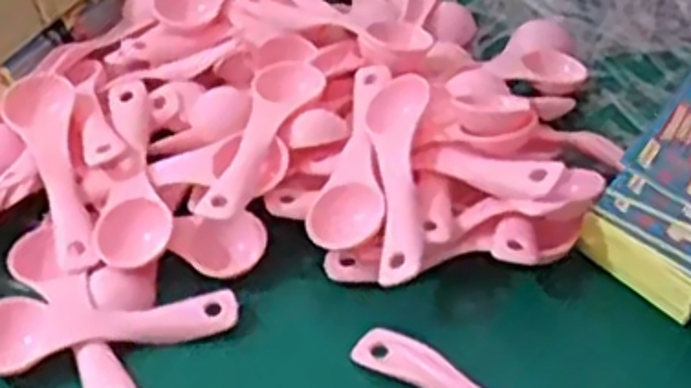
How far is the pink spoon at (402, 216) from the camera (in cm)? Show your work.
Edges: (398, 76), (390, 286)
Real size parallel to the image plane ≈ 9.7 cm
Apparent size = sqrt((398 - 390)^2 + (286 - 76)^2) = 210 px
Focal length ≈ 1060 px
Distance from the camera = focal length * real size / apparent size = 1060 * 9.7 / 210 = 49.0 cm
